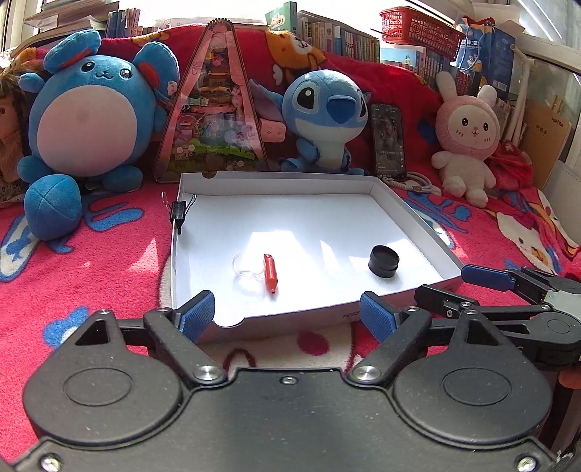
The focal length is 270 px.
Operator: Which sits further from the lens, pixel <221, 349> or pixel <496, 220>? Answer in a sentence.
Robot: In this photo, of pixel <496, 220> and pixel <221, 349>, the more distant one is pixel <496, 220>.
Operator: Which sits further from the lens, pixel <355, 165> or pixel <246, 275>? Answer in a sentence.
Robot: In this photo, of pixel <246, 275> and pixel <355, 165>, the more distant one is pixel <355, 165>.
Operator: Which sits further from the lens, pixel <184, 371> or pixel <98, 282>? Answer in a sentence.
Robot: In this photo, of pixel <98, 282> and pixel <184, 371>, the more distant one is pixel <98, 282>.
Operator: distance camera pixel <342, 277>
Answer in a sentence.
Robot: The camera is separated from pixel <342, 277> by 27 cm.
